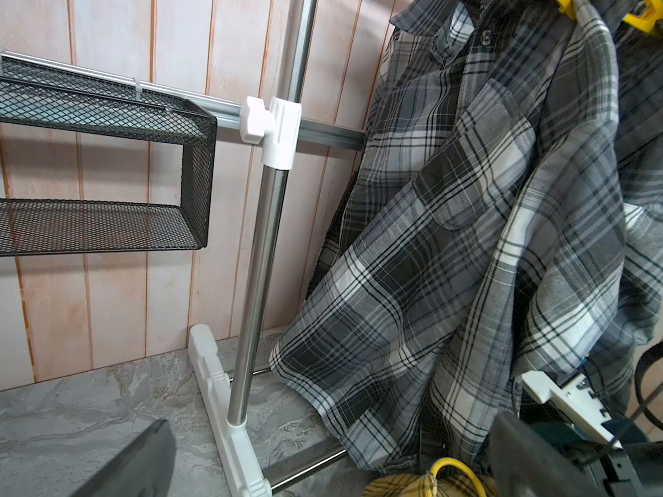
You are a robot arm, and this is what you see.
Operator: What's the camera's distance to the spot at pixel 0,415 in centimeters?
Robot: 40.1 centimetres
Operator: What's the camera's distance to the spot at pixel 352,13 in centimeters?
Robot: 48.7 centimetres
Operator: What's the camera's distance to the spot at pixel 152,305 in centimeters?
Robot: 51.0 centimetres
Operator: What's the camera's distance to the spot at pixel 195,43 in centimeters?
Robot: 39.3 centimetres
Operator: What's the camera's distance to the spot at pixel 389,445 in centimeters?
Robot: 43.5 centimetres
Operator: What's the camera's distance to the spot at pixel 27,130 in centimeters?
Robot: 34.6 centimetres
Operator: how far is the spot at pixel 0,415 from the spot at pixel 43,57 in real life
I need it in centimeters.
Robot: 39.7 centimetres
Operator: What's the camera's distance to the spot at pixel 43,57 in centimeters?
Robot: 32.8 centimetres
